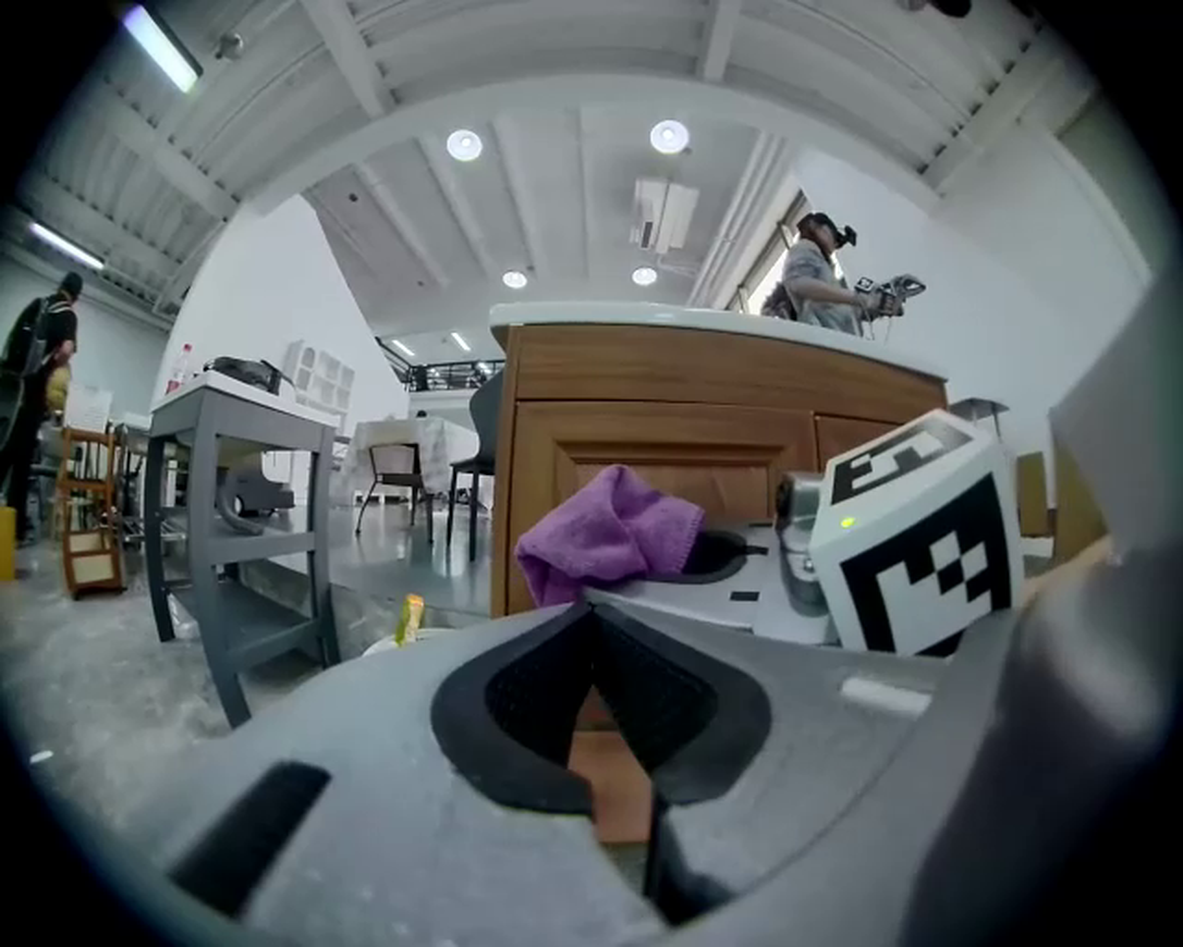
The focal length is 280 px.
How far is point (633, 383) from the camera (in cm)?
22.8
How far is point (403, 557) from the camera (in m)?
1.00
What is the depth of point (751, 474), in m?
0.22
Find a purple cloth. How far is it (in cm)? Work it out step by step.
Location: (618, 531)
Edge pixels: (595, 478), (621, 577)
Span in the image = √((621 - 595)² + (577 - 478)²) = 102 px
Actual span ≈ 5.5 cm
Distance = focal length · actual span / span in the image = 280 · 5.5 / 102 = 15.1 cm
